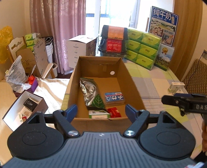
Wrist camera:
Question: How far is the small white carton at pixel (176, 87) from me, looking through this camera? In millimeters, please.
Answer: About 446 millimeters from the camera.

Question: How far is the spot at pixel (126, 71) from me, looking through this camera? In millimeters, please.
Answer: About 404 millimeters from the camera.

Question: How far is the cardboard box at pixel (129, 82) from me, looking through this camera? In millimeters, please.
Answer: About 370 millimeters from the camera.

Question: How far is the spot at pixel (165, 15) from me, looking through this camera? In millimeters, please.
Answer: About 458 millimeters from the camera.

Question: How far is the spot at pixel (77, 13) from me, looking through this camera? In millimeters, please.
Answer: About 1153 millimeters from the camera.

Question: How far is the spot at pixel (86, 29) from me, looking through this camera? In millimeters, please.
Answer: About 1516 millimeters from the camera.

